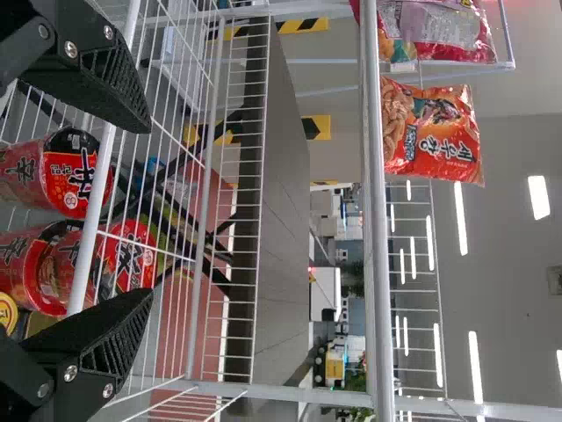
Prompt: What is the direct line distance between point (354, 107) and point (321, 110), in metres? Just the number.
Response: 0.16

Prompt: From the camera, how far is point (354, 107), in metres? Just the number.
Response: 1.73

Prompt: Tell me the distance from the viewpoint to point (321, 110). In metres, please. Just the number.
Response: 1.76

